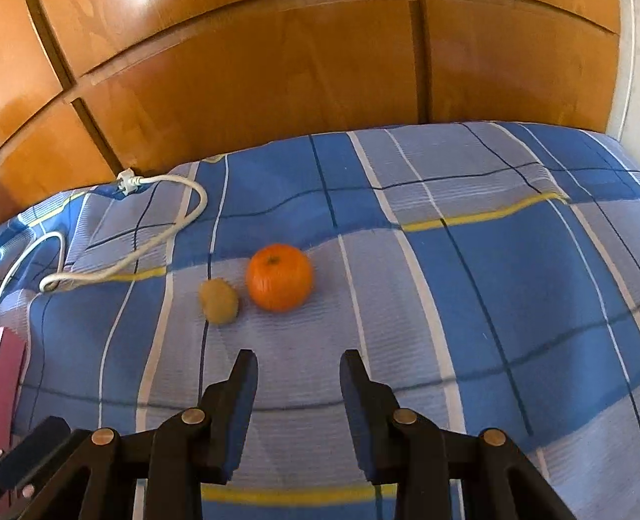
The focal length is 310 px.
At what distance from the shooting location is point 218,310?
0.563 feet

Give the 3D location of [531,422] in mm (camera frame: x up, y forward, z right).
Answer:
(-75, 106, 104)

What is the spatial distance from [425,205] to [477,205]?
0.042 m

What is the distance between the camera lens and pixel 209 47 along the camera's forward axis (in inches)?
9.33

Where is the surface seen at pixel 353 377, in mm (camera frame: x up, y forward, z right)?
(-38, 93, 11)

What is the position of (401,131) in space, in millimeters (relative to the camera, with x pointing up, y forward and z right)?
(133, 289, 85)

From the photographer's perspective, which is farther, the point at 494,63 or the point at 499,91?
the point at 499,91

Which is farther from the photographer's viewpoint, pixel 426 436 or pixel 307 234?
pixel 307 234

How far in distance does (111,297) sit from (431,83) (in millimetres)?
381

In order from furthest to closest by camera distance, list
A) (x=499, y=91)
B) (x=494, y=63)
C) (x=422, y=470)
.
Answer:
(x=499, y=91), (x=494, y=63), (x=422, y=470)

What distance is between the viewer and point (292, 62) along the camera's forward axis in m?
0.264

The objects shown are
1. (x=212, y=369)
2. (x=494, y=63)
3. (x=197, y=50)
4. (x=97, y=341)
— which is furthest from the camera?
(x=494, y=63)

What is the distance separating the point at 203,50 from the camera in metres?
0.239

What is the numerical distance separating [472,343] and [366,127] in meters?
0.268

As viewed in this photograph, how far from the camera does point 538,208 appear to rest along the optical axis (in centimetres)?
18.8

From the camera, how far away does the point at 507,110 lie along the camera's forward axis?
12.01 inches

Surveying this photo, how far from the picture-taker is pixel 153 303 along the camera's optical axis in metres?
0.199

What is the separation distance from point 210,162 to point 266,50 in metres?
0.135

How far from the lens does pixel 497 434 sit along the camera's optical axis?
63 mm

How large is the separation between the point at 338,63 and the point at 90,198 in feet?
1.075

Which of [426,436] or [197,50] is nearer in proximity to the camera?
[426,436]

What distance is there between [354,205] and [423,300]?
0.091 m

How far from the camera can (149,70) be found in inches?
9.48
